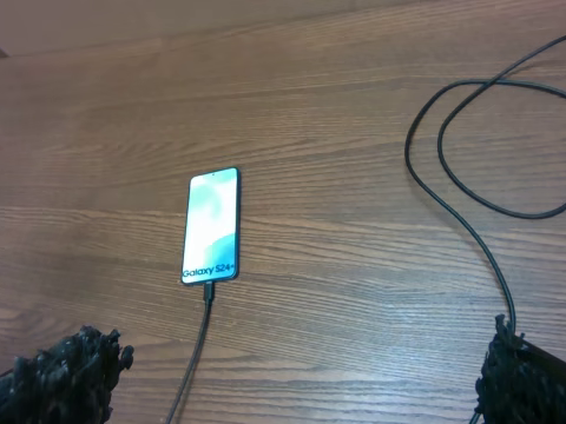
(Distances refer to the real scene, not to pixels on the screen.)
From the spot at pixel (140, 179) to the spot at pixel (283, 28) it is 14 inches.
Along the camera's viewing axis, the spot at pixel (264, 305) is 17 inches out.
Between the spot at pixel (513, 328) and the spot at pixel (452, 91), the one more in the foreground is the spot at pixel (513, 328).
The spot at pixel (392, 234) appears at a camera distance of 17 inches.
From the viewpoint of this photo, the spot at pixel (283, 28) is 26 inches away.
